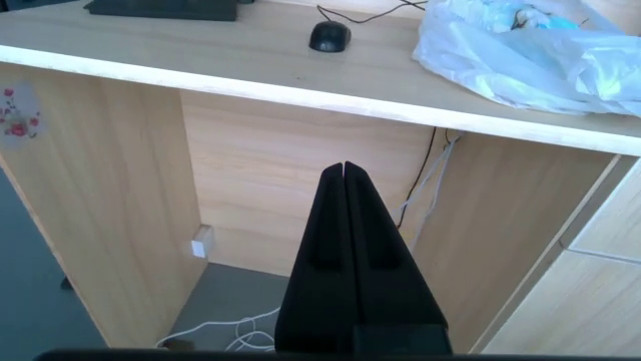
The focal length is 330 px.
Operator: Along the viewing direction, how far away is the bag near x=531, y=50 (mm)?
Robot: Roughly 329 millimeters.
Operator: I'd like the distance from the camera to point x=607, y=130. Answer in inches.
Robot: I'd say 12 inches.
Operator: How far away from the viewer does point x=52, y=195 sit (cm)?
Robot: About 55 centimeters from the camera.
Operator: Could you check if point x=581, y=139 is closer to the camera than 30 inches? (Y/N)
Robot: Y
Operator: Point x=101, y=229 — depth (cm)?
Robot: Depth: 67 centimeters.
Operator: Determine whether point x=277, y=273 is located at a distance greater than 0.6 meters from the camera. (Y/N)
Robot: Y
